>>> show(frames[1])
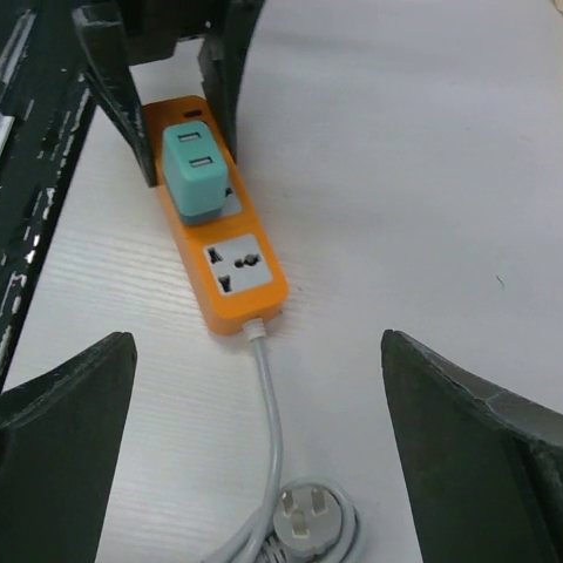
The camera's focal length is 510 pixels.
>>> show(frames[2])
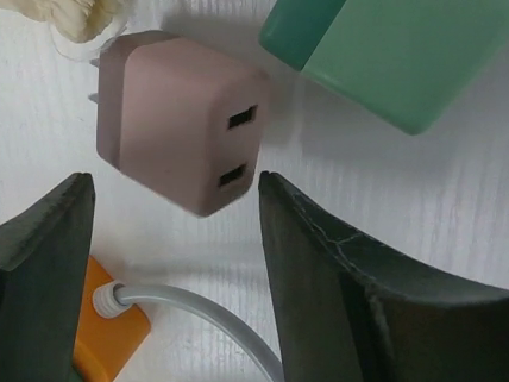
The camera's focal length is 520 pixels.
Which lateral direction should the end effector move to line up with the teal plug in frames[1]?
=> left
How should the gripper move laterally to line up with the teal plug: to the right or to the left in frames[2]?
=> right
